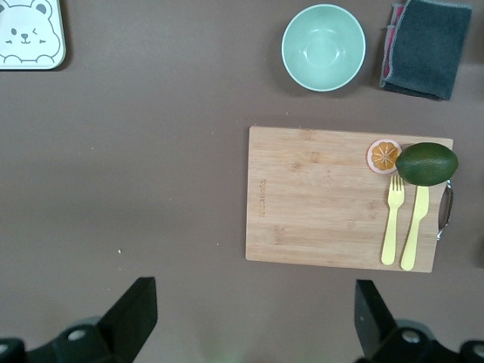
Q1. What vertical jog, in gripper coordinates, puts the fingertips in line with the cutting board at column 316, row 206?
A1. 58 millimeters down

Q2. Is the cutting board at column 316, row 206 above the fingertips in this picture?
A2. yes

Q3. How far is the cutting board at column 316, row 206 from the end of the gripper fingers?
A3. roughly 416 millimeters

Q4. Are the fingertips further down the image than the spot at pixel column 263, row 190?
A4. yes

